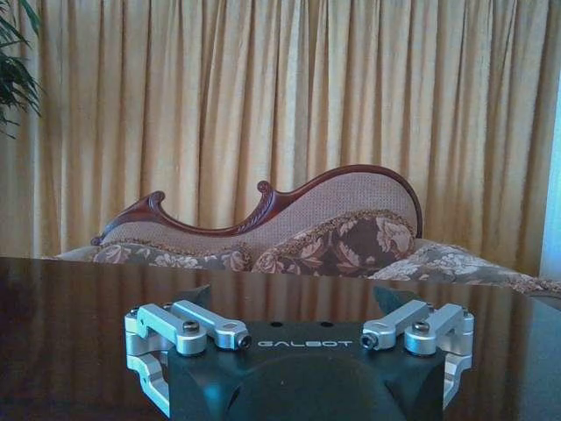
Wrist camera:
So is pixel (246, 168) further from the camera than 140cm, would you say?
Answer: Yes.
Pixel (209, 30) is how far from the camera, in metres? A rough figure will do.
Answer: 2.22m.
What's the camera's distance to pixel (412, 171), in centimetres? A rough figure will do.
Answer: 225cm.
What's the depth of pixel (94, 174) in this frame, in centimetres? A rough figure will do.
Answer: 232cm.
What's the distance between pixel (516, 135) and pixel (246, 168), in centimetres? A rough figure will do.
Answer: 178cm.
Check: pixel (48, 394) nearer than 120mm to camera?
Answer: No.
